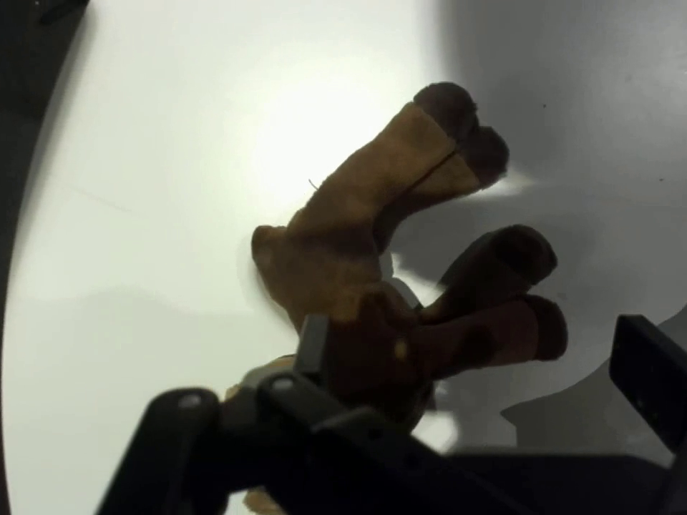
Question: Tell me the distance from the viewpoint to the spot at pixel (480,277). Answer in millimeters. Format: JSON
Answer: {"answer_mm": 240}

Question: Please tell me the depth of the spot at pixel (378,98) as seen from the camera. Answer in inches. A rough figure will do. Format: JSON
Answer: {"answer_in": 10}

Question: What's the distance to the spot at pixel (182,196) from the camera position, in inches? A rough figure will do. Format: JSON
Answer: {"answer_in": 11}

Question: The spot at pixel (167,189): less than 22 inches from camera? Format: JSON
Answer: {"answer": true}

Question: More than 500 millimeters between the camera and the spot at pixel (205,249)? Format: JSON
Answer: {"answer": false}

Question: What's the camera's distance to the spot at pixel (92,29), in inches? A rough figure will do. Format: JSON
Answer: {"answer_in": 10}

